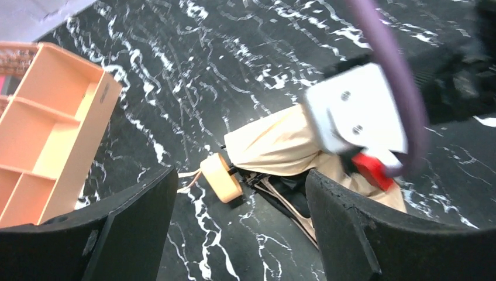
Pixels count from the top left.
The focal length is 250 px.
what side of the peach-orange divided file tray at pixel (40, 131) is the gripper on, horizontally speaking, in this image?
right
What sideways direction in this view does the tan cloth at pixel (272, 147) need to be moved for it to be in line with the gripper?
left
